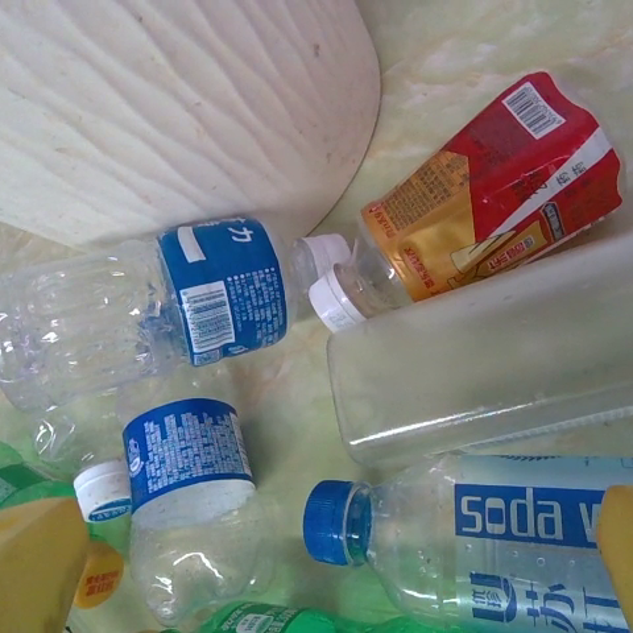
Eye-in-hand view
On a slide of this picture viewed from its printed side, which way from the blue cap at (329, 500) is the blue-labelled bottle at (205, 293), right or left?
left
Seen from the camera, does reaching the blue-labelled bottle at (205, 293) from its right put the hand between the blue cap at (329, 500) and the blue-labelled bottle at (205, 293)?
yes
